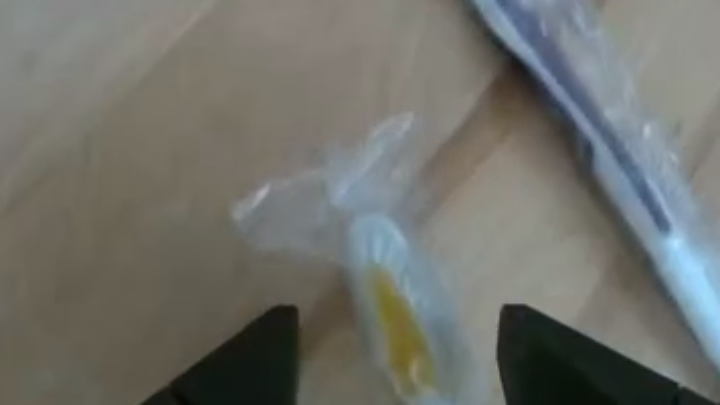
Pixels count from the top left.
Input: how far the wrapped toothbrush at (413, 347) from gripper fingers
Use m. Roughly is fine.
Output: 0.01 m
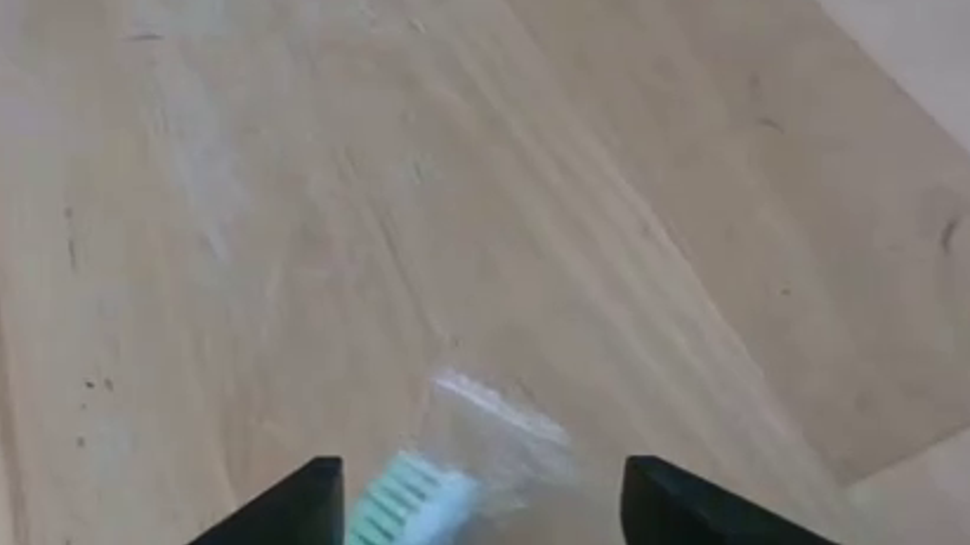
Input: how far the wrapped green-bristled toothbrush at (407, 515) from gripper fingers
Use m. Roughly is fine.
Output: 0.02 m
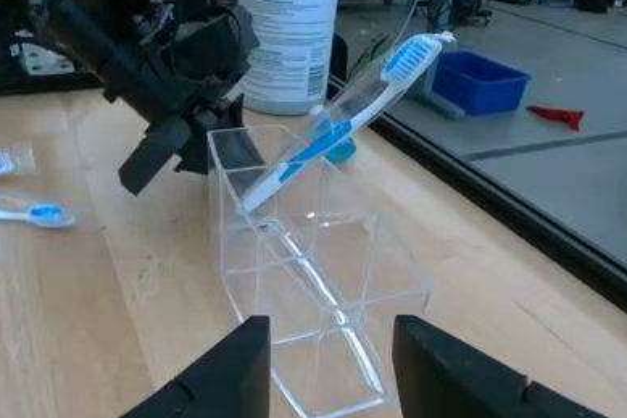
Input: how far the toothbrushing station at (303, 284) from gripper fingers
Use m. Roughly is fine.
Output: 0.23 m
